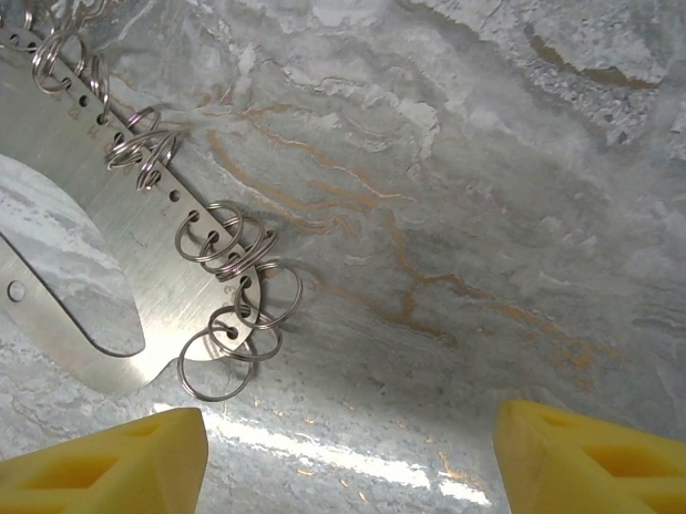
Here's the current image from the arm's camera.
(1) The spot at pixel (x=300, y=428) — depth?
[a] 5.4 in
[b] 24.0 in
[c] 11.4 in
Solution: [a] 5.4 in
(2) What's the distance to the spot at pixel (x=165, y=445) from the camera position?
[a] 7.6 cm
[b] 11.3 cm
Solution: [a] 7.6 cm
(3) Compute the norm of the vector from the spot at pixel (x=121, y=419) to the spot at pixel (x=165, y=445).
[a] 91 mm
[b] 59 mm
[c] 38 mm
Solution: [a] 91 mm
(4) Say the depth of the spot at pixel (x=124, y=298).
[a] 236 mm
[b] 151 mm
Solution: [b] 151 mm
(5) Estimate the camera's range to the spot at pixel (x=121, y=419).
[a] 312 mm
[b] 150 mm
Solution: [b] 150 mm
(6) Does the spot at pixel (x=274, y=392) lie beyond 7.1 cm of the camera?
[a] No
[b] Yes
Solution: [b] Yes
